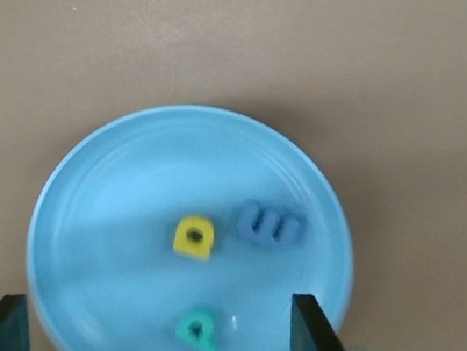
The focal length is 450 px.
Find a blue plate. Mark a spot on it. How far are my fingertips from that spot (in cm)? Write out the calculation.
Where the fingertips would meet: pixel (161, 304), depth ≈ 16.4 cm
Blue plate: pixel (81, 199), depth ≈ 28.4 cm
Ahead = object depth - fingertip depth = 28.4 - 16.4 = 12.0 cm
Right of the fingertips ≈ -5.8 cm
Down from the fingertips ≈ -2.1 cm
Distance = √(ahead² + right² + down²) = √(12.0² + (-5.8)² + (-2.1)²) = 13.5 cm
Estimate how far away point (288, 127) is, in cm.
28.6
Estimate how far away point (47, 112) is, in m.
0.291
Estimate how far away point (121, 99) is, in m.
0.288
